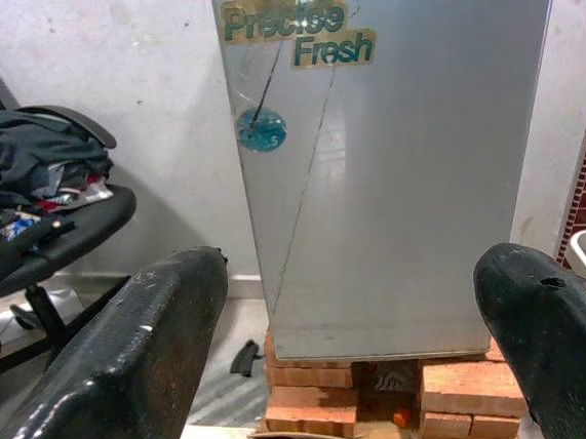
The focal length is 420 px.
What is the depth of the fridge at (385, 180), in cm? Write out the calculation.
Real size ~ 44.1 cm
Edge pixels: (244, 180), (518, 180)
Size in pixels = 518 - 244 = 274 px
Depth = focal length * real size / size in pixels = 420 * 44.1 / 274 = 67.6 cm
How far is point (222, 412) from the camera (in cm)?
102.9
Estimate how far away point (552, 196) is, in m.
1.104
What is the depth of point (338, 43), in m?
0.560
